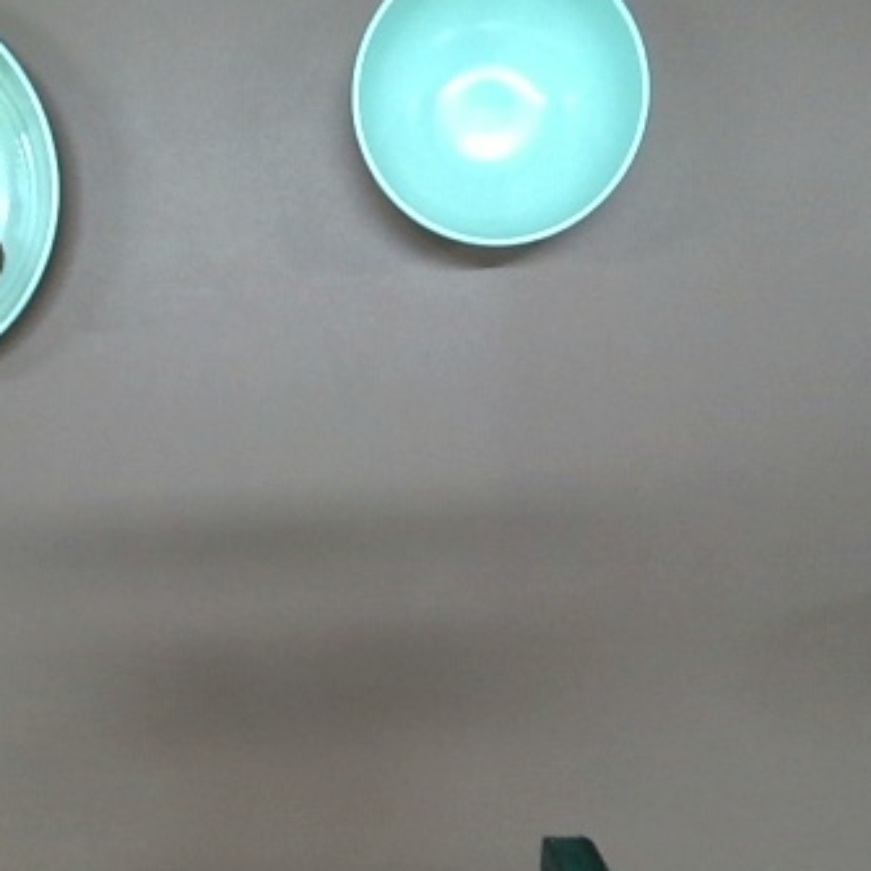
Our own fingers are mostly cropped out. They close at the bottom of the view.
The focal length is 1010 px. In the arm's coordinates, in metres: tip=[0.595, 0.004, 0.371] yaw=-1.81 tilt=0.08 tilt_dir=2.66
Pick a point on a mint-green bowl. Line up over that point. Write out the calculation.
Mint-green bowl: at (500, 71)
Where the gripper would land: (304, 476)
Offset right in the image ≈ 0.103 m
Offset up in the image ≈ 0.203 m
Image right, in the arm's axes = (cos(yaw), sin(yaw)) = (cos(-1.81), sin(-1.81)) = (-0.237, -0.972)
Image up, in the arm's axes = (-sin(yaw), cos(yaw)) = (0.972, -0.237)
Move = offset right × image right + offset up × image up = 0.103 × (-0.237, -0.972) + 0.203 × (0.972, -0.237) = (0.173, -0.148) m
New position = tip + move = (0.595, 0.004) + (0.173, -0.148) = (0.768, -0.144) m
Distance to move = √(0.173² + (-0.148)²) = 0.228 m
Lined up before moving (within 0.02 m)? 0.228 ≥ 0.02, so no
